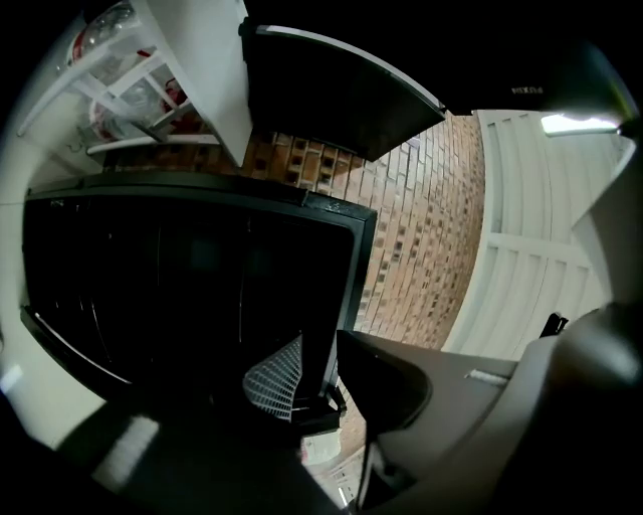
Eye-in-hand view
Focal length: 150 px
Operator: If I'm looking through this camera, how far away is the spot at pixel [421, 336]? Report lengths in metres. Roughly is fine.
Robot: Estimated at 0.93 metres.
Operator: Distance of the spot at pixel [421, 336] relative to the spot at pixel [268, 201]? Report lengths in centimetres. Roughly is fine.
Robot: About 128 centimetres.
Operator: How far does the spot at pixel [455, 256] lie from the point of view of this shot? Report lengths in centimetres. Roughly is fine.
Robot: About 87 centimetres from the camera.
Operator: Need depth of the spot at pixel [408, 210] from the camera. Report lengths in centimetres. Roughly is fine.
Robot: Roughly 68 centimetres from the viewpoint.
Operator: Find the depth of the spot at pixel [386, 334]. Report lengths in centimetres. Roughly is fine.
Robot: Looks like 81 centimetres.
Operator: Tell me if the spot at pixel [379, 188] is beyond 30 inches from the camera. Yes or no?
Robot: No.
